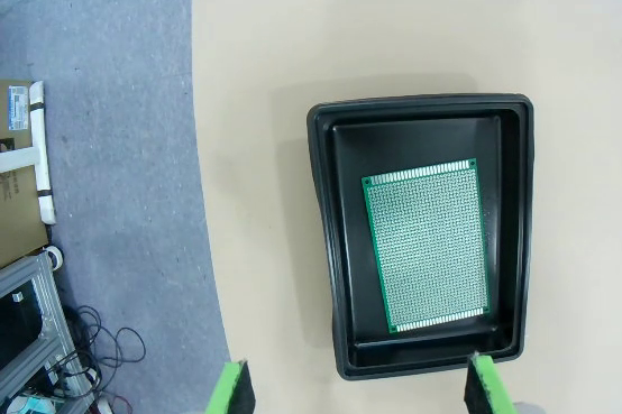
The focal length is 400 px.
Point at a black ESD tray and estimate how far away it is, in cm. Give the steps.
Position in the image: (365, 137)
Opposite edges: (325, 242), (530, 224)
Size in the image = sqrt((530 - 325)**2 + (242 - 224)**2) = 206 px
Real size ~ 13.3 cm
Distance from the camera = focal length * real size / size in the image = 400 * 13.3 / 206 = 25.8 cm
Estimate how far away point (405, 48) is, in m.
0.245
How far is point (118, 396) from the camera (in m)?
1.353
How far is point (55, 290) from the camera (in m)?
1.107
